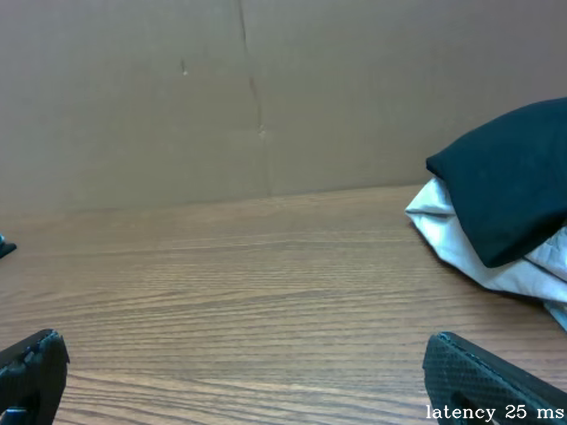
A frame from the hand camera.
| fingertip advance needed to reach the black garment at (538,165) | 21.0 centimeters |
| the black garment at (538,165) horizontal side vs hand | Right |
